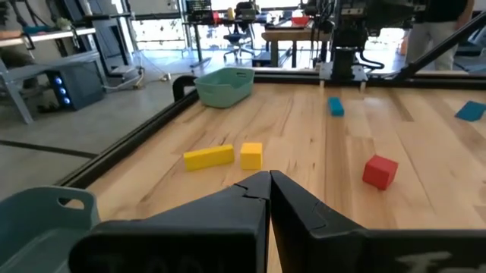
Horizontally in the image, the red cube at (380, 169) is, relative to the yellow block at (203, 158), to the right.
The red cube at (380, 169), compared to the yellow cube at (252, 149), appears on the right side in the image.
